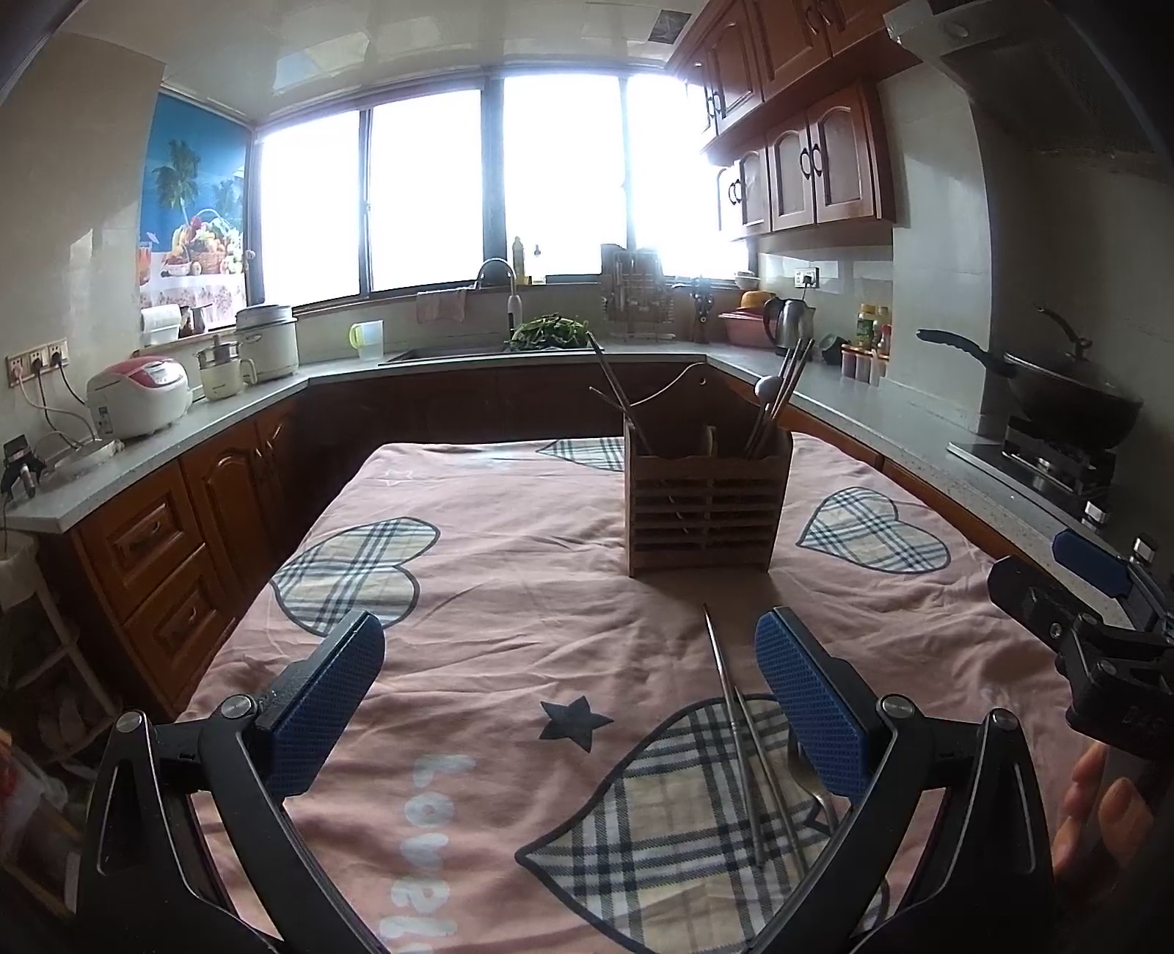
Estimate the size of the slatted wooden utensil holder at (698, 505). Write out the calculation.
True size ≈ 18.8 cm
Edges: (707, 368), (710, 566)
Size in pixels = sqrt((710 - 707)^2 + (566 - 368)^2) = 198 px
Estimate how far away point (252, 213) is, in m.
1.715
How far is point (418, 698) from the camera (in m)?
0.271
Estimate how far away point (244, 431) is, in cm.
107.8
